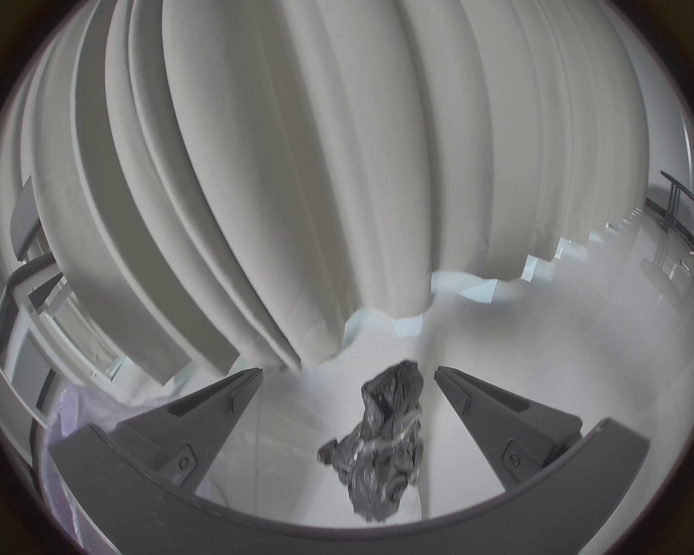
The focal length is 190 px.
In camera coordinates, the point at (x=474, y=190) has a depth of 10.1 inches.
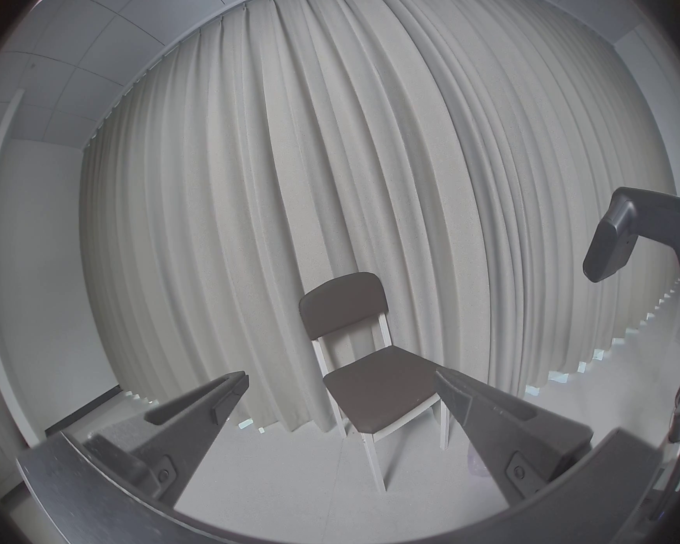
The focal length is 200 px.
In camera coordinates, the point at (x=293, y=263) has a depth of 34.0 inches.
